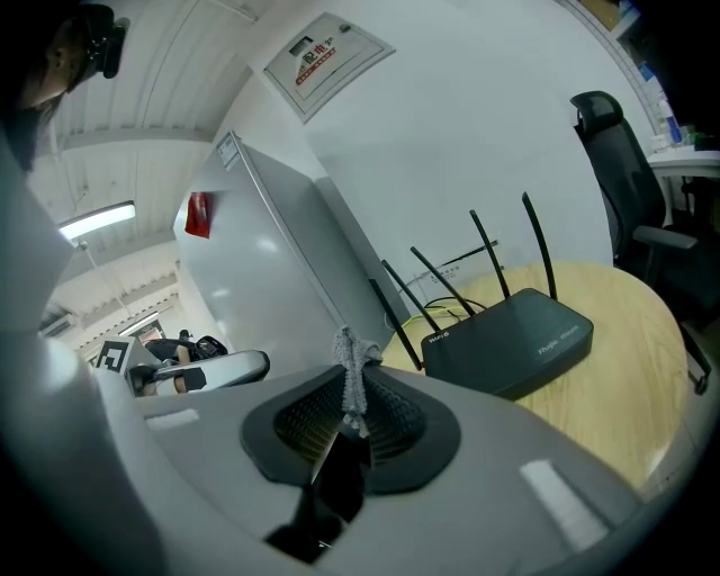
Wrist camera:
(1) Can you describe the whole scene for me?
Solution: A fisheye view shows an indoor room with a black router with several antennas on a round wooden table, next to a white wall. A tall grey cabinet stands to the left and a black office chair to the right. In the foreground, a dark gripper holds something grey and fuzzy-looking.
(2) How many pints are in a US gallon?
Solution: Eight pints
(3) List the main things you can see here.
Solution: There is a router, a round wooden table, an office chair, a tall grey cabinet, a wall panel, a ceiling light and a gripper.
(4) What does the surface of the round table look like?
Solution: It has a light wood-grain pattern.
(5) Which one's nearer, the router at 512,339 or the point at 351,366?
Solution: The point at 351,366
